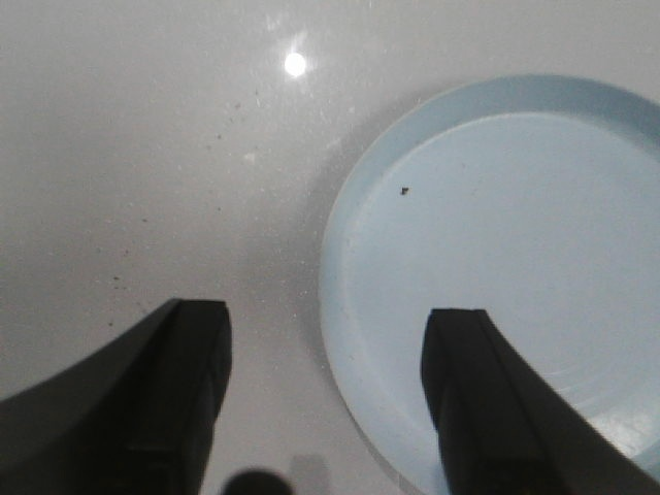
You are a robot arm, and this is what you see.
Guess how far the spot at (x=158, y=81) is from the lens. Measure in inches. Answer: 9.9in
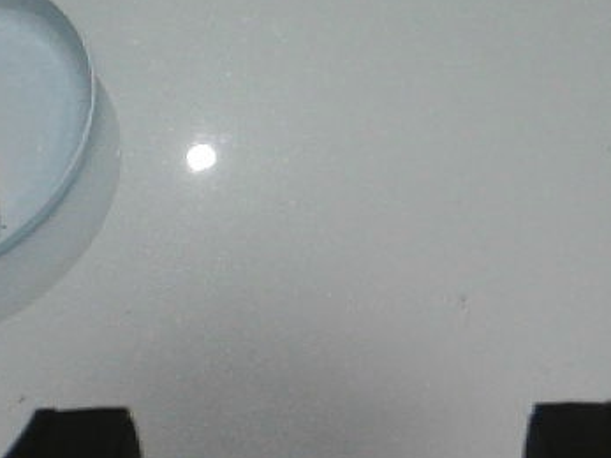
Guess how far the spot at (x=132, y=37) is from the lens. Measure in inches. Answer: 18.4in
